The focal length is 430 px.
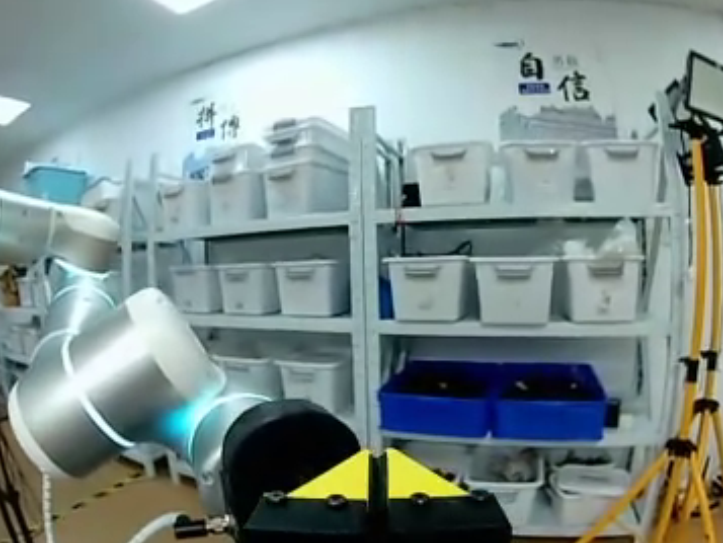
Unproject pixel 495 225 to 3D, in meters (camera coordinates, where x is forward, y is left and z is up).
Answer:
(1.846, -0.596, 0.210)

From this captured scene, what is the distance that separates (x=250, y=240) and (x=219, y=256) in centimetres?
24.3

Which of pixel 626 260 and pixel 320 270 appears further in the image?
pixel 320 270

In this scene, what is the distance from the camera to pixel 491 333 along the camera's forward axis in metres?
1.429

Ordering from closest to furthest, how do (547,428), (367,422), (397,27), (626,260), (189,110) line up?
(626,260)
(547,428)
(367,422)
(397,27)
(189,110)

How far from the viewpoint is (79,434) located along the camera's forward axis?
24.4 cm

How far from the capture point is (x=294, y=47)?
2363mm

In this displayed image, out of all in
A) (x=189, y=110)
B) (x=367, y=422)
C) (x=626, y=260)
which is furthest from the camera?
(x=189, y=110)

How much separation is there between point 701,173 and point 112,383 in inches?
60.75

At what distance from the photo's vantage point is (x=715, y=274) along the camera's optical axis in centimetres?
123.6

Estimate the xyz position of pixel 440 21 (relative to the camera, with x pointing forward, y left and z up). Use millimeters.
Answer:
(2046, -416, 1392)

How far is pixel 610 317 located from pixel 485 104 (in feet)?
4.053

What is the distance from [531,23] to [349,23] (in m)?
1.043

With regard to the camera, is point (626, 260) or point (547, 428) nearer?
point (626, 260)

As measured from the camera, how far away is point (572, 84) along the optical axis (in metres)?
1.812

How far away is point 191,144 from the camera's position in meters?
2.621

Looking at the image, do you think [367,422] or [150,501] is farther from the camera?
[150,501]

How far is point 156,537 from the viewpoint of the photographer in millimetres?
1481

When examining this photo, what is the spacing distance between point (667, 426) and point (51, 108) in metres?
4.640

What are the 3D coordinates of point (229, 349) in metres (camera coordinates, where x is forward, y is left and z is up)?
(2.424, 0.784, -0.453)

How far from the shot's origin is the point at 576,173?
1432 millimetres

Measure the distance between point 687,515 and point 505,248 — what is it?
1.409 m

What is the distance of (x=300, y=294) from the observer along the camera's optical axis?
1.769 metres
